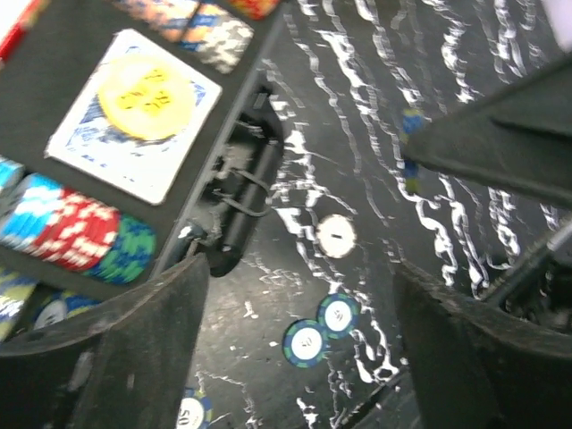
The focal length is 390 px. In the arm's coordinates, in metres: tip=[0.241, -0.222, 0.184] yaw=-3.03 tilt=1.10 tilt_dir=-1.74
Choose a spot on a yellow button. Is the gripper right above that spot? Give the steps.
Yellow button: at (145, 94)
Spot straight below the gripper: (193, 269)
Offset right in the image ≈ -0.050 m
Offset up in the image ≈ 0.097 m
Image right, in the arm's axes = (cos(yaw), sin(yaw)) = (cos(-3.03), sin(-3.03)) = (-0.994, -0.111)
Image up, in the arm's axes = (-sin(yaw), cos(yaw)) = (0.111, -0.994)
Move = offset right × image right + offset up × image up = -0.050 × (-0.994, -0.111) + 0.097 × (0.111, -0.994) = (0.060, -0.091) m
New position = tip + move = (0.241, -0.222) + (0.060, -0.091) = (0.301, -0.313) m
Length of the move = √(0.060² + (-0.091)²) = 0.109 m
Lined up (within 0.02 m)? 0.109 ≥ 0.02, so no
